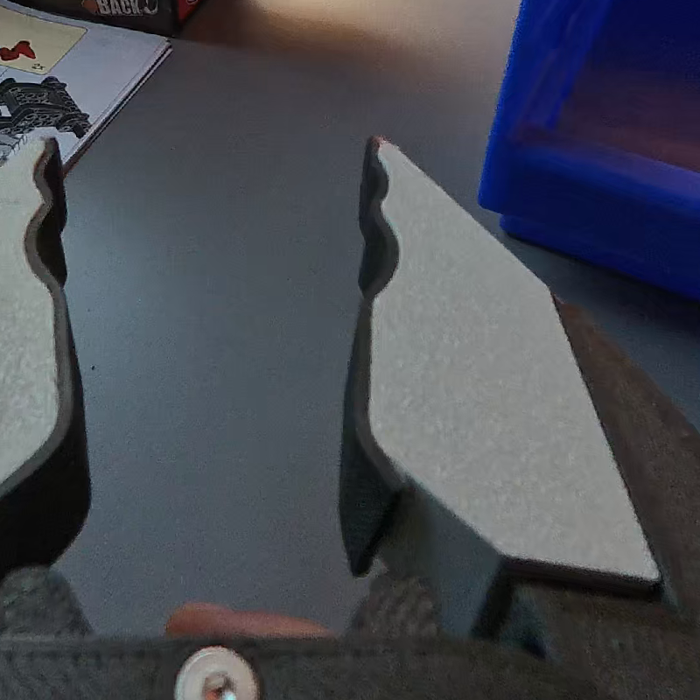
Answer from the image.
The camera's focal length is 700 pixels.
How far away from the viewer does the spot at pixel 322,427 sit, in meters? 0.204 meters
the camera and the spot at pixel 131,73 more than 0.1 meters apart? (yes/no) Yes
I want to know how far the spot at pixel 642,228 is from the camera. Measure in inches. 8.1 inches
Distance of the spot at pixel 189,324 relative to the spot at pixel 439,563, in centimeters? 15.5 centimeters
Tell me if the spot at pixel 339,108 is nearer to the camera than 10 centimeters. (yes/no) No
